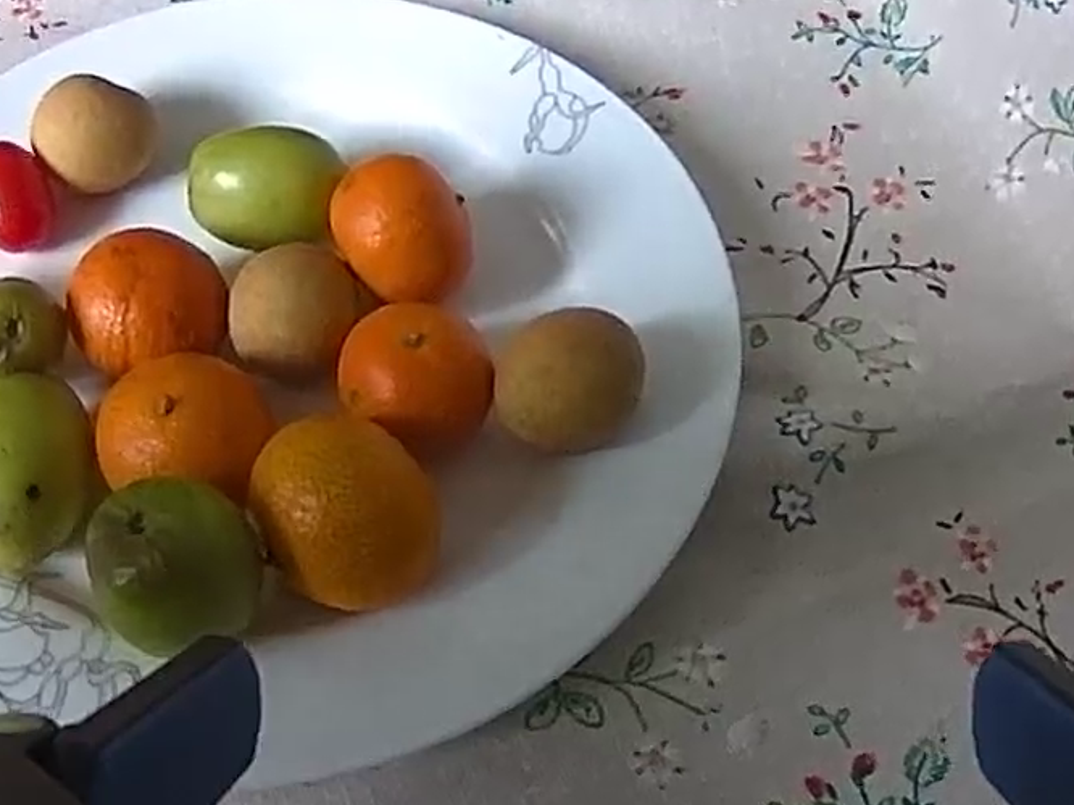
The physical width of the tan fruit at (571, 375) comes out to 0.028 m.
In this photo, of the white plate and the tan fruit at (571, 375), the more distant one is the white plate.
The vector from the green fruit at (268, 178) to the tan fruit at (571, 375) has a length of 0.081 m.
